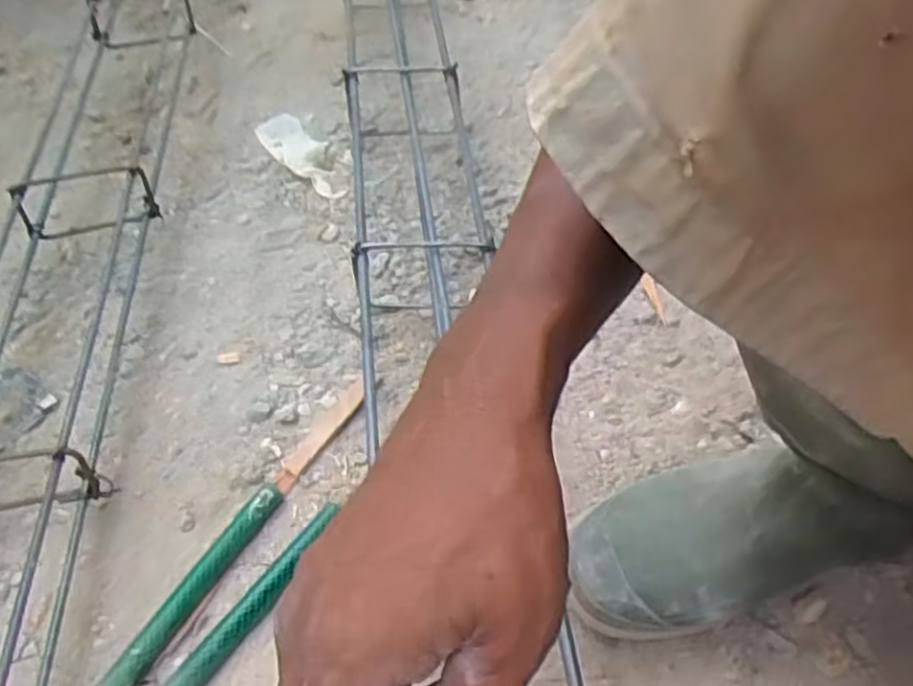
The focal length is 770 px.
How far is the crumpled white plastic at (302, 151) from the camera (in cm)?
87.9
